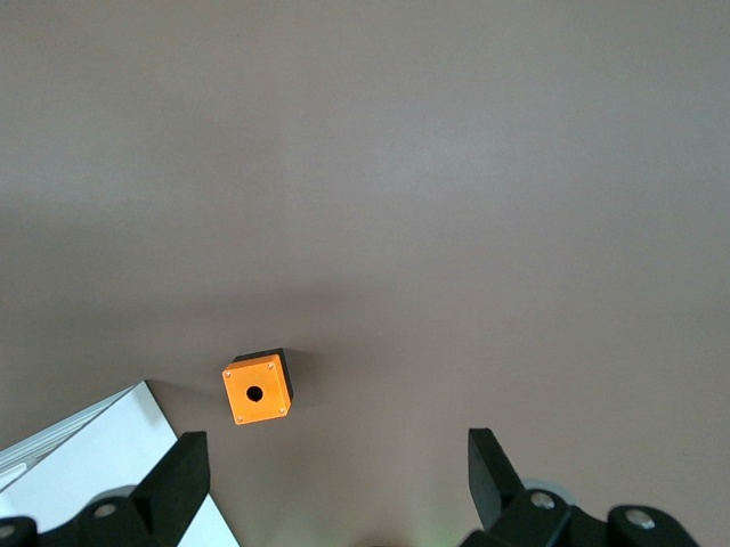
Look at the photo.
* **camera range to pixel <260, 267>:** 62.4 centimetres.
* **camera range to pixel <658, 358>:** 64.2 centimetres.
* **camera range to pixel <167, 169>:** 60.5 centimetres.
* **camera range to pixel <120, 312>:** 63.3 centimetres.
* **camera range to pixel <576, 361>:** 64.3 centimetres.
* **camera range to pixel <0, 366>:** 64.2 centimetres.
